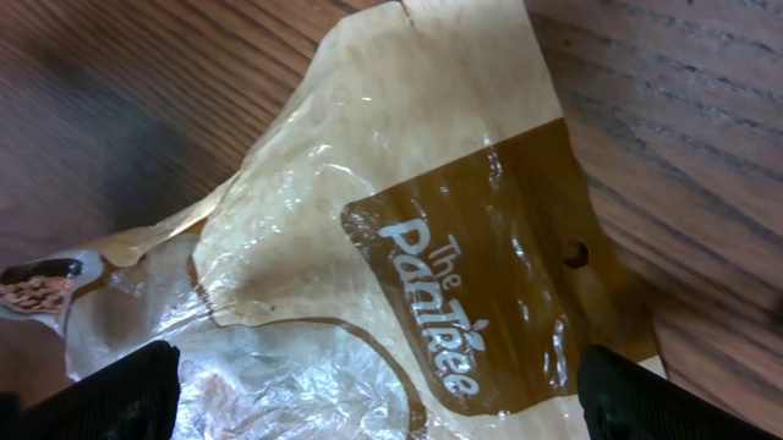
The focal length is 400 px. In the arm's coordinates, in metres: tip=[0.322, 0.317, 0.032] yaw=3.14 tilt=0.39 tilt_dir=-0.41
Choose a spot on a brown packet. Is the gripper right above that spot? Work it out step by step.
Brown packet: pixel (398, 225)
Going straight down, the gripper lands at: (409, 328)
Offset right in the image ≈ -0.002 m
Offset up in the image ≈ 0.031 m
Image right, in the arm's axes = (cos(yaw), sin(yaw)) = (cos(3.14), sin(3.14)) = (-1.000, 0.002)
Image up, in the arm's axes = (-sin(yaw), cos(yaw)) = (-0.002, -1.000)
Move = offset right * image right + offset up * image up = -0.002 * (-1.000, 0.002) + 0.031 * (-0.002, -1.000) = (0.002, -0.031) m
Goal = tip + move = (0.322, 0.317) + (0.002, -0.031) = (0.324, 0.286) m
Length of the move = sqrt(0.002^2 + (-0.031)^2) = 0.031 m
Lined up (within 0.02 m)? 0.031 >= 0.02, so no
